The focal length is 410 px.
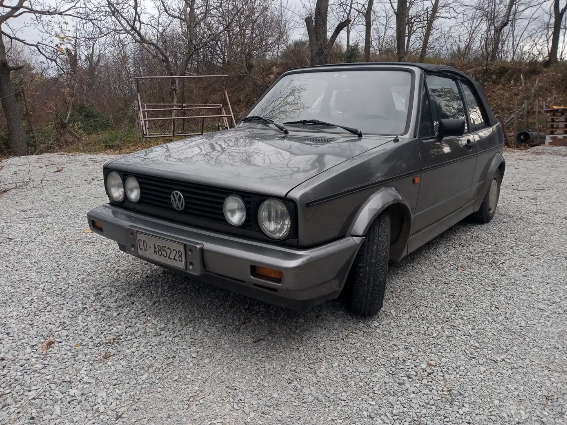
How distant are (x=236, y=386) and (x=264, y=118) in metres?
2.15

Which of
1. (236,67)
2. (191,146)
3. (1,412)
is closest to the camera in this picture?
(1,412)

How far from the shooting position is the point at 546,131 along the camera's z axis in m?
12.0

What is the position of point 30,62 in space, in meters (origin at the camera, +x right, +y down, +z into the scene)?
(-11.35, -6.75, 18.50)

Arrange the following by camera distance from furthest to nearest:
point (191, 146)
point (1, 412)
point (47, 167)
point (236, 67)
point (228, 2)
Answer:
point (236, 67), point (228, 2), point (47, 167), point (191, 146), point (1, 412)

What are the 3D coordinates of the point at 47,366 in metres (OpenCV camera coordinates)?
(-1.20, 0.78, 2.10)

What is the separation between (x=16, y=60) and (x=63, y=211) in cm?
1572

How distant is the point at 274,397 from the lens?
1900mm

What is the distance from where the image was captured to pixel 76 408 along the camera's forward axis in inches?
71.6

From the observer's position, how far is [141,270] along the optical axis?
325cm

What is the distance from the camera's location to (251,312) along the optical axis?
2.61m

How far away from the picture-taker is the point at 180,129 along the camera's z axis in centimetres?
1491

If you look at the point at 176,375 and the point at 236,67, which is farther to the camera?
the point at 236,67

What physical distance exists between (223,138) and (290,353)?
1.63 metres

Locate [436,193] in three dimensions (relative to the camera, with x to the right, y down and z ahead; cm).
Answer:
(117, -14, 315)

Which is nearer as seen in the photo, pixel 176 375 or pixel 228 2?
pixel 176 375

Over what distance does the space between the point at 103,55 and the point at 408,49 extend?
1374 centimetres

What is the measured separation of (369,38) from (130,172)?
18.0m

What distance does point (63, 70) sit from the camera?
15001 mm

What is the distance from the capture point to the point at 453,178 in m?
3.40

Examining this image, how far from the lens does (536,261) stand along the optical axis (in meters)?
3.54

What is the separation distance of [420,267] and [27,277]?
3.09 meters
